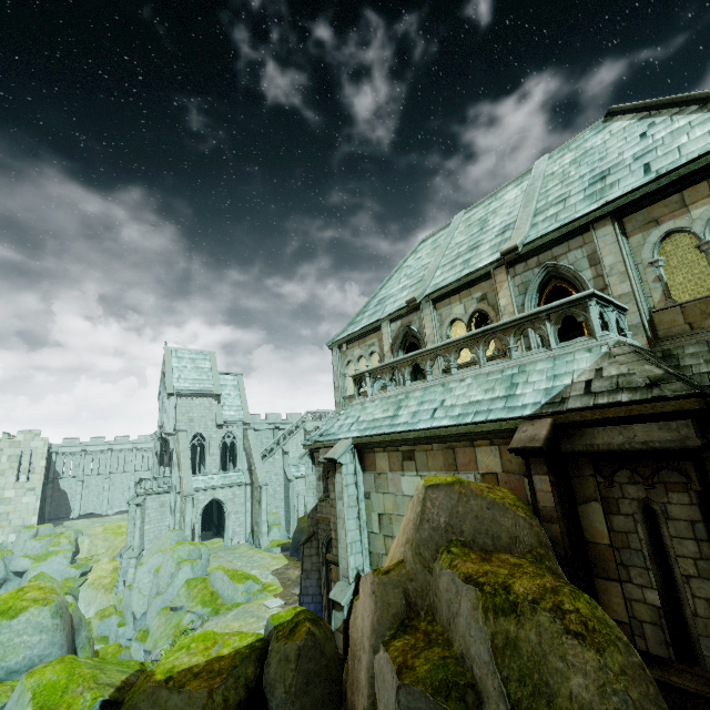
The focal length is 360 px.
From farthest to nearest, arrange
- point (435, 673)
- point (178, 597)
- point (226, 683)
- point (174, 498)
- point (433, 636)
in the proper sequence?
1. point (174, 498)
2. point (178, 597)
3. point (226, 683)
4. point (433, 636)
5. point (435, 673)

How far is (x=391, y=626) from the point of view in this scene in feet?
20.3

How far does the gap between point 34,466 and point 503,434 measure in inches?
2394

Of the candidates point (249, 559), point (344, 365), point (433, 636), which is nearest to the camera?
point (433, 636)

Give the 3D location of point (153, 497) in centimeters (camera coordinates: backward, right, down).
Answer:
(-3428, -1944, 1377)

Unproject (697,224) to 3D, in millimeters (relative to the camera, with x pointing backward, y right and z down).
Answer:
(-8383, 8082, -3078)

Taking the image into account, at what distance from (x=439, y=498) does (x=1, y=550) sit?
59.6 m

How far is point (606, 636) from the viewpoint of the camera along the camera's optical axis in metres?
4.08

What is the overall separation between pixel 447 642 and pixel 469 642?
67 cm

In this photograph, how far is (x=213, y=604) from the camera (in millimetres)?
21797

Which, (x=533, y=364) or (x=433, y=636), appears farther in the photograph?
(x=533, y=364)

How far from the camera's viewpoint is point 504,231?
13586 millimetres

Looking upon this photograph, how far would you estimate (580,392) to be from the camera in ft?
23.1

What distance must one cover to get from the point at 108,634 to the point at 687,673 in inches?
1533

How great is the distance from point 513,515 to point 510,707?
2843mm

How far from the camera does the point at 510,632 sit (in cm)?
443

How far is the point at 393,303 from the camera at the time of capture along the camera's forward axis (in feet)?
58.4

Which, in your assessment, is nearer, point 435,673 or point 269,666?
point 435,673

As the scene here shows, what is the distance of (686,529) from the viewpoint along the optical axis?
18.9 ft

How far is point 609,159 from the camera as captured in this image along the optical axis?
37.9 feet

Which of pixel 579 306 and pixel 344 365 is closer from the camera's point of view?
pixel 579 306

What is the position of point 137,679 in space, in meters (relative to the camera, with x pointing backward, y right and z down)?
(-7.46, -4.58, 6.82)

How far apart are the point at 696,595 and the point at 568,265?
8117mm
